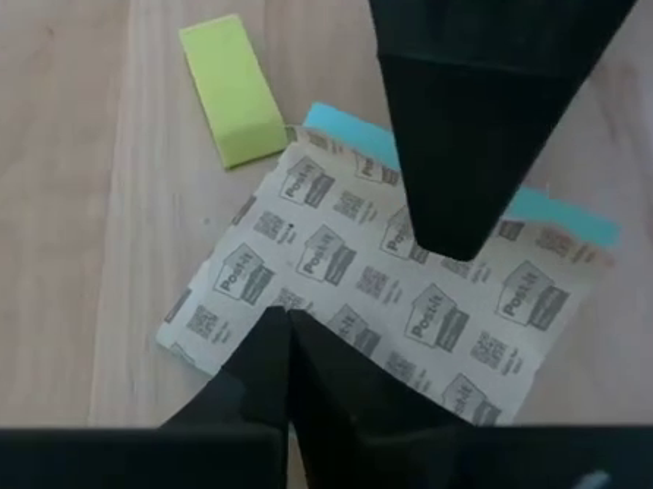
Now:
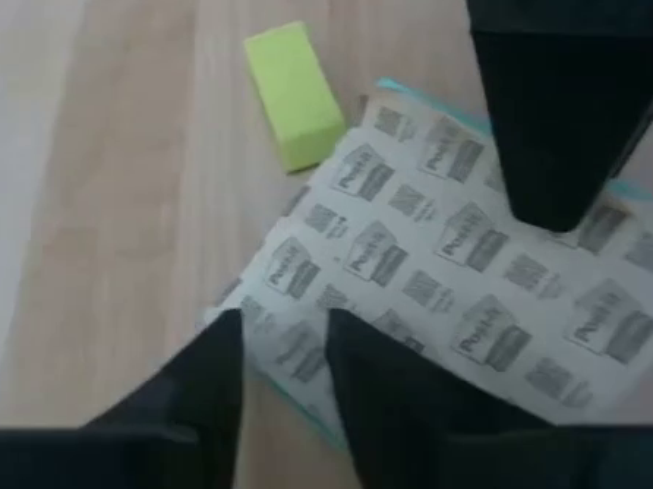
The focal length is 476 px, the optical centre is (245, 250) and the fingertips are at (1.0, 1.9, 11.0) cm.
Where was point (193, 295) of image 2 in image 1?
[126, 294]
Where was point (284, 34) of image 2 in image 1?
[221, 27]
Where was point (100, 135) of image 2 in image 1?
[20, 121]
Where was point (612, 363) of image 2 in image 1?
[535, 332]
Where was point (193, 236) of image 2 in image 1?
[125, 232]
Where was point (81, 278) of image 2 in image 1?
[1, 276]
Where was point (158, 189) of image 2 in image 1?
[87, 182]
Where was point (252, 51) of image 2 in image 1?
[187, 42]
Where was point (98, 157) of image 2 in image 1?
[19, 145]
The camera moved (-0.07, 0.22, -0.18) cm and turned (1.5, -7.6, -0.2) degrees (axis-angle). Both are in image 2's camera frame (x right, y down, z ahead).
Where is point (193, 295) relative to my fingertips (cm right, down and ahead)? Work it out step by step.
Match in image 1: (126, 294)
Lens distortion: small
Corrected for the turn = (126, 294) rotated by (-1.5, 7.6, 0.2) degrees = (191, 305)
Parallax in y = 305 - 295 = 10 px
Pixels from centre = 305 - 250 = 55 px
Depth = (focal length · move down - pixels from centre · move ahead) / parallax = (476 · 0.22 - 55 · (-0.18)) / 10 = (104.72 - (-9.9)) / 10 = 114.62 / 10 = 11.5 cm
Right of the camera = (x - centre x) · depth / focal length = (193 - 245) · 11.5 / 476 = -1.3 cm
Down from the camera = (y - centre y) · depth / focal length = (295 - 250) · 11.5 / 476 = 1.1 cm
Offset = (right, down, depth) - fingertips = (-1.3, 1.1, 11.5) - (1.0, 1.9, 11.0) = (-2.3, -0.8, 0.5) cm
Between the fingers? maybe
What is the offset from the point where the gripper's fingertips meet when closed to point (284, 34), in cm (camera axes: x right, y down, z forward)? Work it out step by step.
Match in image 1: (221, 27)
Lens distortion: small
Corrected for the turn = (221, 27) rotated by (-1.5, 7.6, 0.2) degrees = (285, 42)
Parallax in y = 42 - 34 = 8 px, too small to triangulate
Depth ≈ 13.9 cm
Right of the camera = (x - centre x) · depth / focal length = (284 - 245) · 13.9 / 476 = 1.1 cm
Down from the camera = (y - centre y) · depth / focal length = (34 - 250) · 13.9 / 476 = -6.3 cm
Offset = (right, down, depth) - fingertips = (1.1, -6.3, 13.9) - (1.0, 1.9, 11.0) = (0.1, -8.2, 2.9) cm
Between the fingers? no
